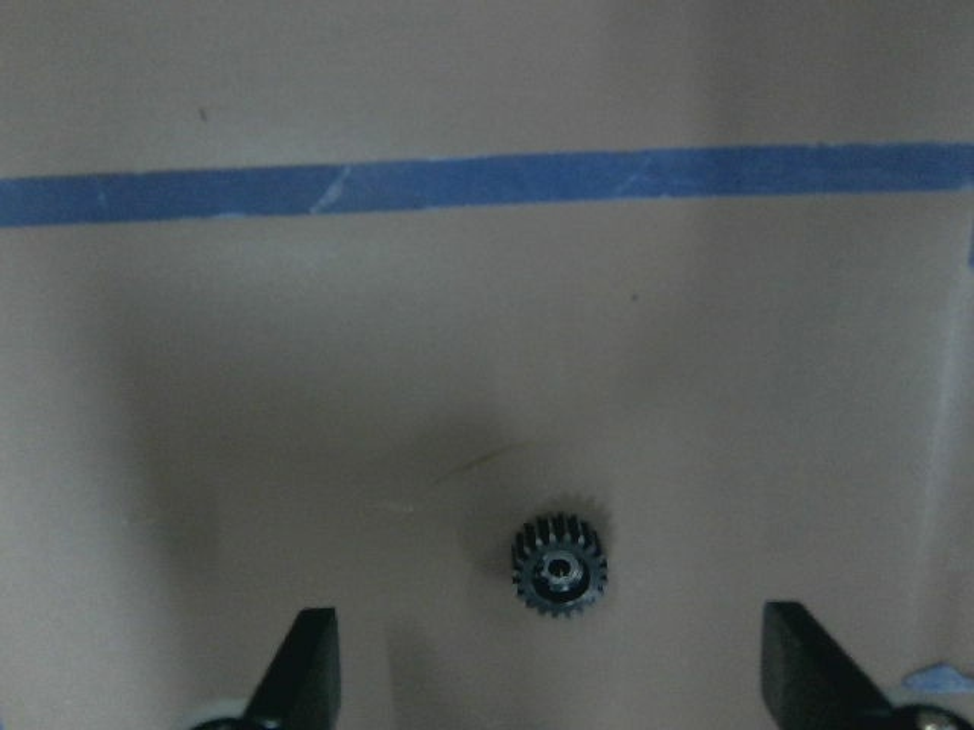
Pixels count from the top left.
### I'm curious how wide the small black bearing gear is.
roughly 2.1 centimetres

